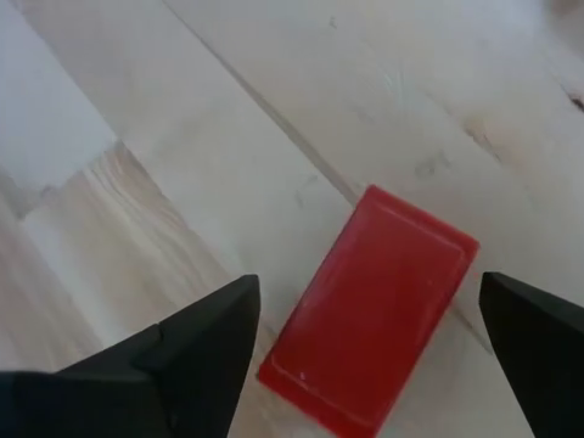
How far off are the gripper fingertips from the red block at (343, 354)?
I estimate 1.9 centimetres.
